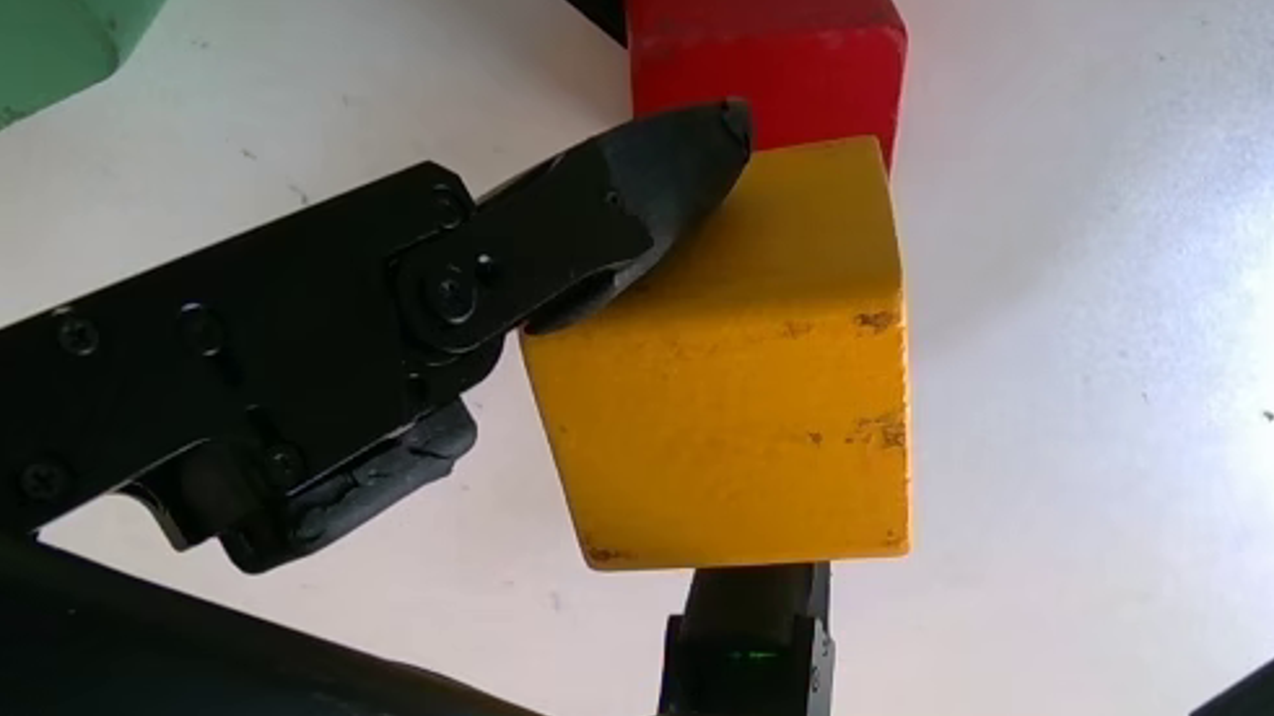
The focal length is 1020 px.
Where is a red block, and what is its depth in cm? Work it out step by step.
Location: (764, 37)
Opposite edges: (629, 47), (906, 47)
Span in pixels = 906 - 629 = 277 px
Actual span ~ 4.5 cm
Depth = focal length * actual span / span in pixels = 1020 * 4.5 / 277 = 16.6 cm
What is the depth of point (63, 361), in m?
0.074
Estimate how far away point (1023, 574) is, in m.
0.346
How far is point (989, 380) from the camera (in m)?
0.283
